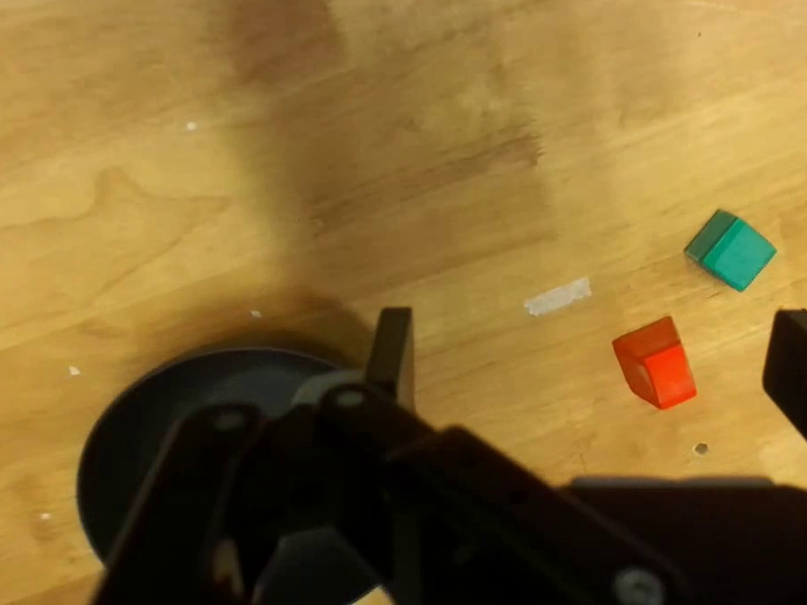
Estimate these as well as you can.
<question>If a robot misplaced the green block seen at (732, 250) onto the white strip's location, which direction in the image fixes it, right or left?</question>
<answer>right</answer>
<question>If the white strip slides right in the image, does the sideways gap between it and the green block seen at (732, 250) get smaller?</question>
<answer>yes</answer>
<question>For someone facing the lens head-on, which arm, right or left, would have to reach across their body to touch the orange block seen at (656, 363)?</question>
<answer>right</answer>
